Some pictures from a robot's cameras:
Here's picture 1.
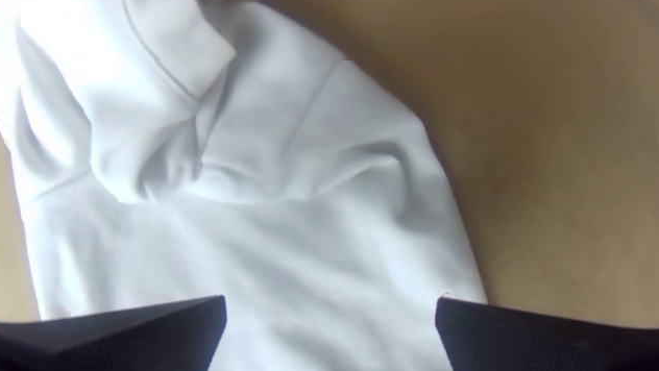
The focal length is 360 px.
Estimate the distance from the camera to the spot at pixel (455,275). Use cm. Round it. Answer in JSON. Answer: {"estimate_cm": 14}
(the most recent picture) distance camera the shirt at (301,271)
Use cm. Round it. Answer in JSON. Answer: {"estimate_cm": 15}
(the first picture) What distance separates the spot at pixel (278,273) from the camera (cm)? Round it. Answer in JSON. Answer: {"estimate_cm": 15}
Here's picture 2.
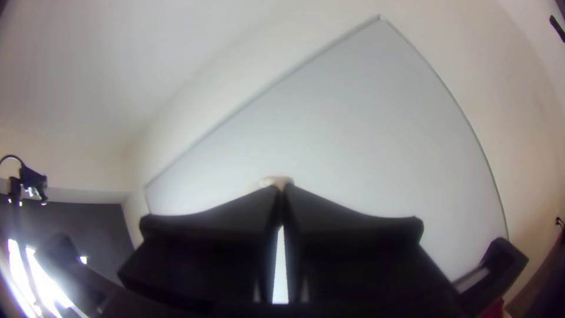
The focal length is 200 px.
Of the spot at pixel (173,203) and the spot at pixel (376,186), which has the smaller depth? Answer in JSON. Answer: {"estimate": "spot at pixel (376,186)"}
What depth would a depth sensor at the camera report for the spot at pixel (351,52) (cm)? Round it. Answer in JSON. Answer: {"estimate_cm": 81}
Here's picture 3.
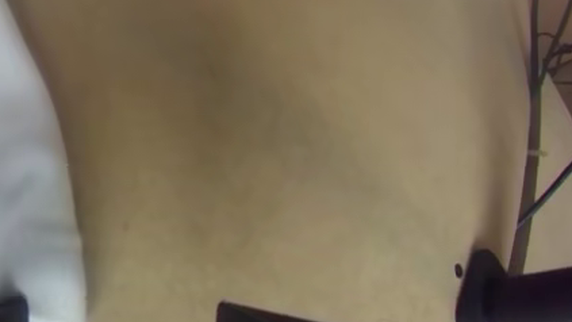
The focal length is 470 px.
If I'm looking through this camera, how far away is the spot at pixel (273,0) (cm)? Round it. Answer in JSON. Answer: {"estimate_cm": 19}
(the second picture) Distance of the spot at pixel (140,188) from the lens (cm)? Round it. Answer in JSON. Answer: {"estimate_cm": 117}
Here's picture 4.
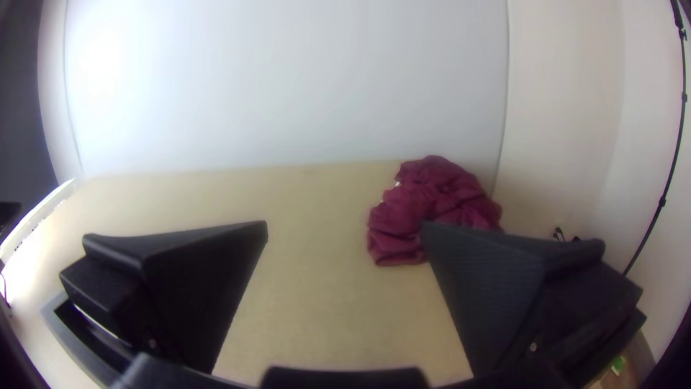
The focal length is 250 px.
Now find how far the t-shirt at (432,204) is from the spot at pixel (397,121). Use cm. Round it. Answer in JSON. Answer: {"estimate_cm": 39}
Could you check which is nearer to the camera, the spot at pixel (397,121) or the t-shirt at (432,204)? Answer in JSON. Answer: {"estimate": "t-shirt at (432,204)"}
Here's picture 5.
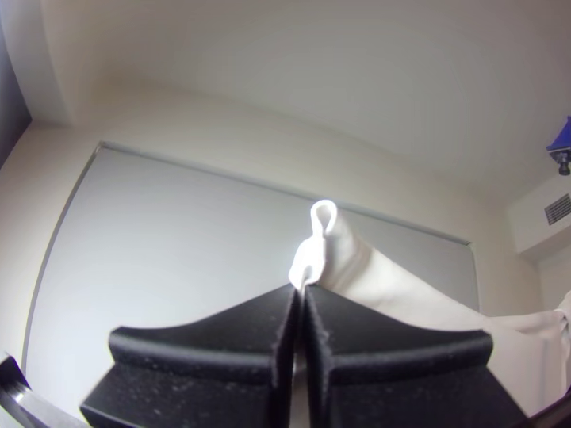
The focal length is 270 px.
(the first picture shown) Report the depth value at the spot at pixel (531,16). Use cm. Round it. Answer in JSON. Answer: {"estimate_cm": 21}
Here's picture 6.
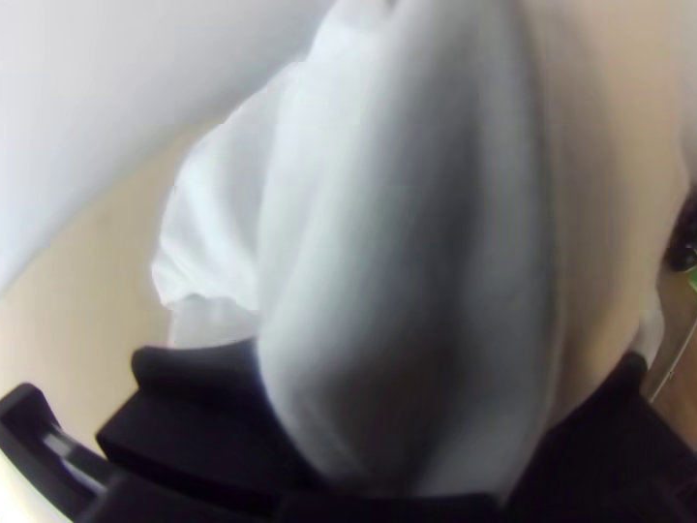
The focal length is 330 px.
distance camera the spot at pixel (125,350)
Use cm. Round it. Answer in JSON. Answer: {"estimate_cm": 22}
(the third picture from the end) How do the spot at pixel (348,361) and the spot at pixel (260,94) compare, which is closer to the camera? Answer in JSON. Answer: {"estimate": "spot at pixel (348,361)"}
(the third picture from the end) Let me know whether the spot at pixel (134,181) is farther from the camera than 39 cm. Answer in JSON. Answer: {"estimate": true}
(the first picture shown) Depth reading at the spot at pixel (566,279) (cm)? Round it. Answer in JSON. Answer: {"estimate_cm": 14}
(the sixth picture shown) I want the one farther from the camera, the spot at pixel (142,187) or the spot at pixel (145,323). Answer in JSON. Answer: {"estimate": "spot at pixel (142,187)"}
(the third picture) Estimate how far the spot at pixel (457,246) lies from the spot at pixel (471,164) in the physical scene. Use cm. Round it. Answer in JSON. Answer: {"estimate_cm": 5}
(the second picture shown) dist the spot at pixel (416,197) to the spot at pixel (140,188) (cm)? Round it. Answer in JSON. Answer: {"estimate_cm": 165}
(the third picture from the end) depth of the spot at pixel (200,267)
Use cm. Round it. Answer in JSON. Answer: {"estimate_cm": 6}
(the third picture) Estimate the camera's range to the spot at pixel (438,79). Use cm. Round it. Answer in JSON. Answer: {"estimate_cm": 25}
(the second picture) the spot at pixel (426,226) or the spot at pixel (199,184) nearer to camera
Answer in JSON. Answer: {"estimate": "spot at pixel (426,226)"}
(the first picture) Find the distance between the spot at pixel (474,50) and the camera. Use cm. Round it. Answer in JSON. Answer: {"estimate_cm": 20}
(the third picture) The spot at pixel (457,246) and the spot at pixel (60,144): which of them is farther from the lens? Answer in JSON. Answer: {"estimate": "spot at pixel (457,246)"}
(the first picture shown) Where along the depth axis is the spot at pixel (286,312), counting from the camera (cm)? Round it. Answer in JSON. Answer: {"estimate_cm": 14}
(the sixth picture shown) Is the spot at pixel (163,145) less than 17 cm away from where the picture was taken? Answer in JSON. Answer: {"estimate": false}
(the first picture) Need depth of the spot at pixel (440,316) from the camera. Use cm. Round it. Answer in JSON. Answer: {"estimate_cm": 10}
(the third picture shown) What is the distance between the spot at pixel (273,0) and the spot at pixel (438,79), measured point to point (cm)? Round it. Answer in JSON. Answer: {"estimate_cm": 11}
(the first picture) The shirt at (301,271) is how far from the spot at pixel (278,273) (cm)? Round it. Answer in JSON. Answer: {"estimate_cm": 1}
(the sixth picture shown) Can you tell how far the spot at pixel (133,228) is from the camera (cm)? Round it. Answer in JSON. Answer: {"estimate_cm": 26}
